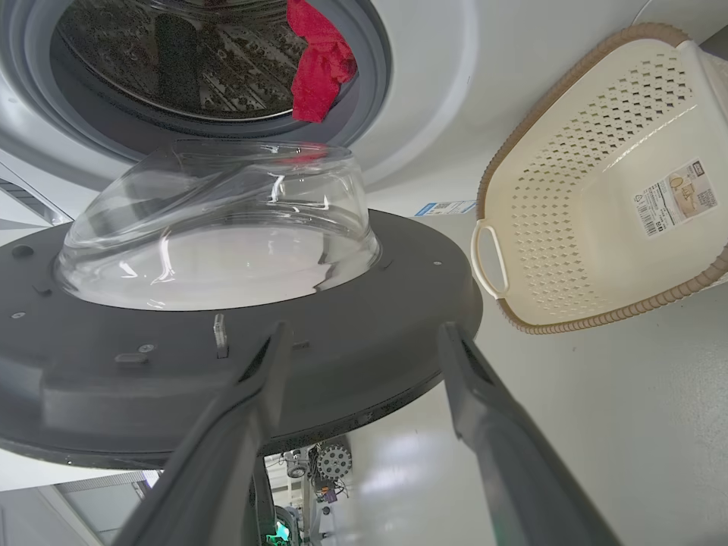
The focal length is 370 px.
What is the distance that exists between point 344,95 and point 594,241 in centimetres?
40.0

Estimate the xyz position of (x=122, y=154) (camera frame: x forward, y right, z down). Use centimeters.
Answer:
(44.4, -28.8, -14.1)

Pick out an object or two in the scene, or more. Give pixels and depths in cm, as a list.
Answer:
- basket [626,227]: 49.5 cm
- paper label [676,197]: 43.3 cm

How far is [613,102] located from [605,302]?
0.793 ft

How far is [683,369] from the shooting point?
0.430 m

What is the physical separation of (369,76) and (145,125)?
0.962 ft

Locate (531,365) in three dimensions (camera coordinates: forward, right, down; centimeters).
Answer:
(67.8, 30.6, 17.0)

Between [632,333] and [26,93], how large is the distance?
725mm

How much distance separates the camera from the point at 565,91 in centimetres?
40.6

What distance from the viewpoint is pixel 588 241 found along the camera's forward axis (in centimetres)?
55.1

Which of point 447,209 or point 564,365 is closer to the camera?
point 564,365

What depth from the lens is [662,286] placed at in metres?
0.445

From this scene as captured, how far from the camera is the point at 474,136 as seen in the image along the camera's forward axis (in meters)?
0.500

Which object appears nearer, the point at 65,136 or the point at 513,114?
the point at 65,136

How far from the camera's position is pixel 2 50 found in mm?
288

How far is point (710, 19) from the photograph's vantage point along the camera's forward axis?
34.6 centimetres

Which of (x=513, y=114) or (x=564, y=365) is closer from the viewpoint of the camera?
(x=513, y=114)

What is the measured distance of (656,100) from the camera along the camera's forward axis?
419 mm
